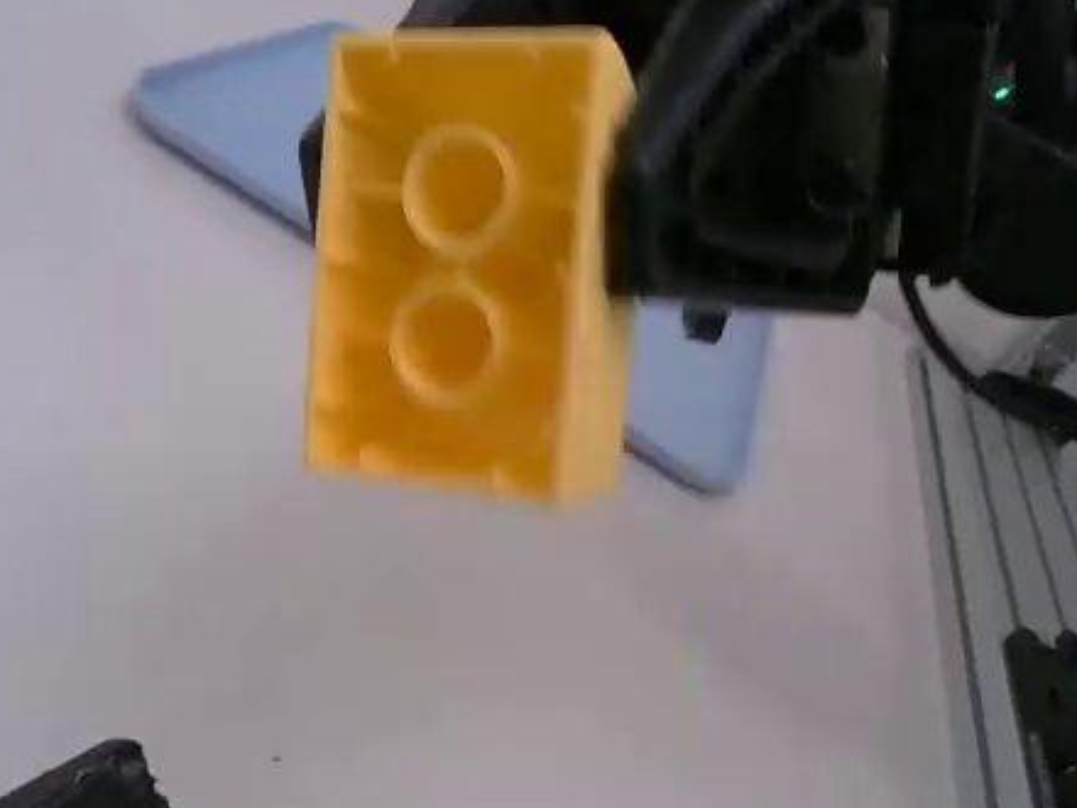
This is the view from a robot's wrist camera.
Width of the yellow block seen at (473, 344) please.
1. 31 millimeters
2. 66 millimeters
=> 1
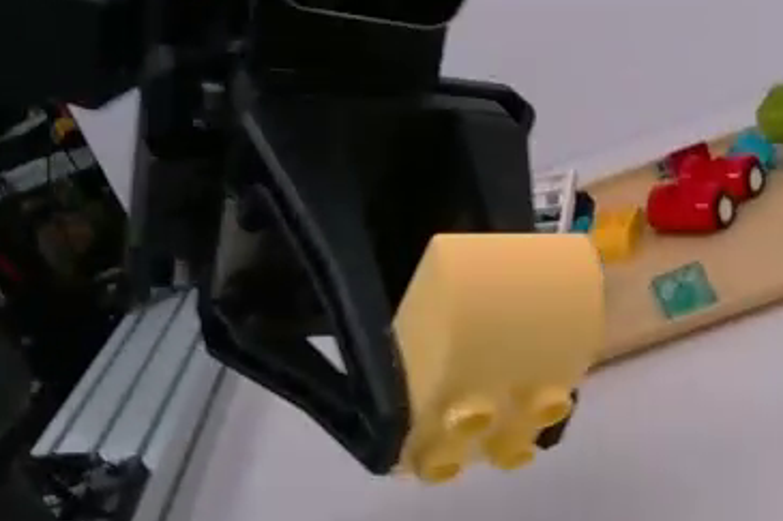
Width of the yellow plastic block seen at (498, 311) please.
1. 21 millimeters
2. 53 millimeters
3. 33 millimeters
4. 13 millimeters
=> 3
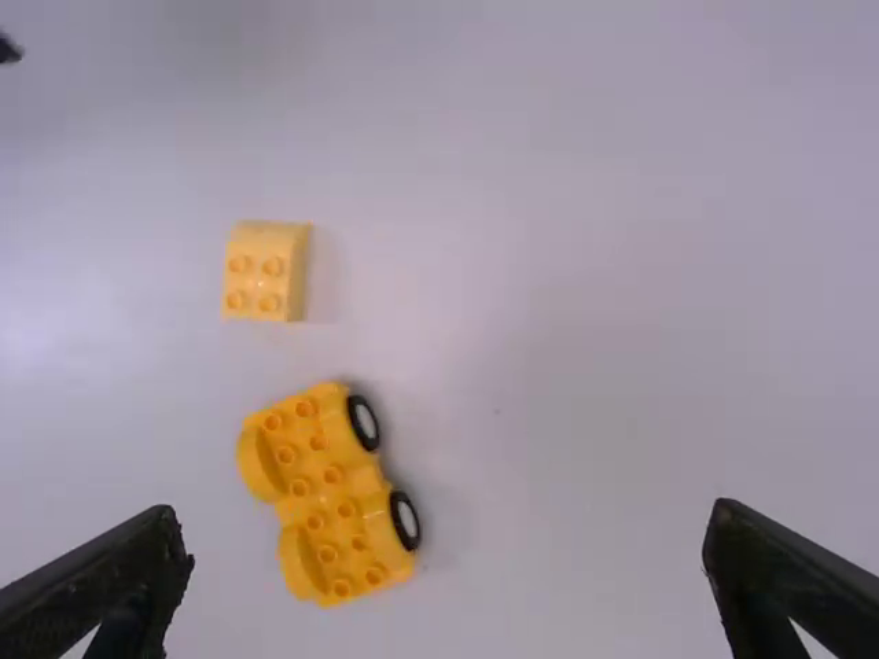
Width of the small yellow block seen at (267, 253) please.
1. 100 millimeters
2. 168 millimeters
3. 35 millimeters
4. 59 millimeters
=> 3
